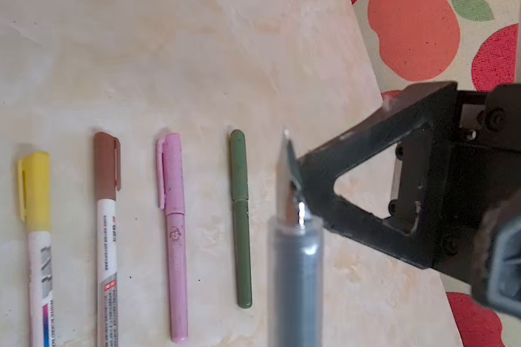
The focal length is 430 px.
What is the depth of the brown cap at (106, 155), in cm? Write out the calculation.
Physical span ≈ 3.9 cm
Edges: (106, 133), (107, 198)
Span in pixels = √((107 - 106)² + (198 - 133)²) = 65 px
Distance = focal length × physical span / span in pixels = 430 × 3.9 / 65 = 25.8 cm
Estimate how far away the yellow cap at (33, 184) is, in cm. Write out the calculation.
Physical span ≈ 3.9 cm
Edges: (33, 152), (34, 230)
Span in pixels = √((34 - 33)² + (230 - 152)²) = 78 px
Distance = focal length × physical span / span in pixels = 430 × 3.9 / 78 = 21.5 cm
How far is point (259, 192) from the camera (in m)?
0.385
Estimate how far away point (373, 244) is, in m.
0.147
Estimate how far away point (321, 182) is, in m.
0.125
